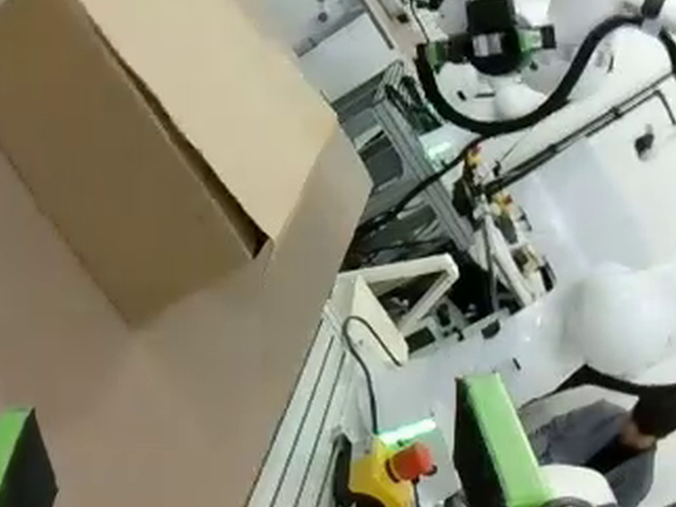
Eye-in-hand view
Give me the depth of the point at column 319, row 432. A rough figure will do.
Maybe 0.85 metres.

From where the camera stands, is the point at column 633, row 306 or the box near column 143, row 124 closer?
The box near column 143, row 124 is in front.

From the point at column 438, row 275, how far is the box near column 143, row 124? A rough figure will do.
That's roughly 1.24 metres.

